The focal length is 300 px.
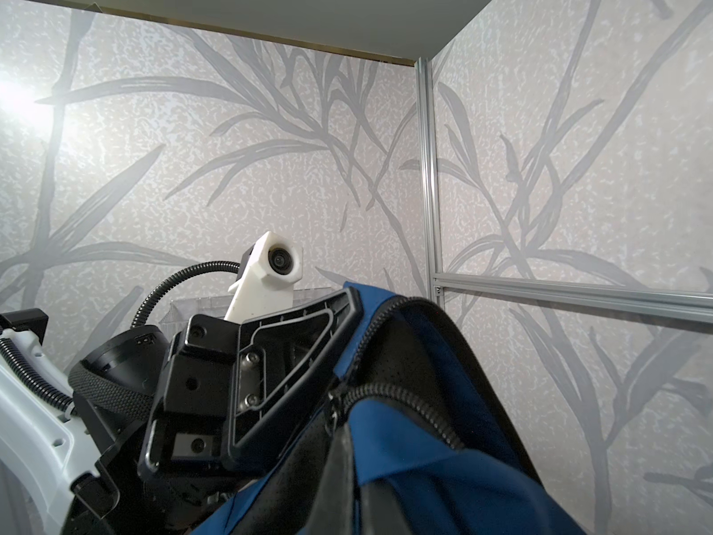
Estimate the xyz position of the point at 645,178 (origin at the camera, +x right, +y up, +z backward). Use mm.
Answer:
(409, 118, -432)

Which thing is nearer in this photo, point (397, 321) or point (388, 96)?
point (397, 321)

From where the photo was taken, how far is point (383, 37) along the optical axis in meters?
0.724

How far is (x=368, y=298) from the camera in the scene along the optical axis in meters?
0.129

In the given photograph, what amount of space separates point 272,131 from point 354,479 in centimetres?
73.5

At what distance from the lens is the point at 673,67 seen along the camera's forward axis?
1.302ft

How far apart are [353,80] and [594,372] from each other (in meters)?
0.778

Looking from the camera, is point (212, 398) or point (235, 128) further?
point (235, 128)

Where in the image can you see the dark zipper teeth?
(404, 396)

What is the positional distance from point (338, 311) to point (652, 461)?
602mm

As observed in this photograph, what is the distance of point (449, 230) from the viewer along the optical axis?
80.4cm

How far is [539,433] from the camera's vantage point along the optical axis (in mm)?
612

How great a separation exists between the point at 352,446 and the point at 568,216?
596mm

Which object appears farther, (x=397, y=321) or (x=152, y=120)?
(x=152, y=120)

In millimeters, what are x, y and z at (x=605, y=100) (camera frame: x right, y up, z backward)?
(381, 239, -467)

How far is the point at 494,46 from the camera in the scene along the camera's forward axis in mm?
635

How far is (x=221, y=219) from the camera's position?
0.657 meters

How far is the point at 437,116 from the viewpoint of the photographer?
809 millimetres
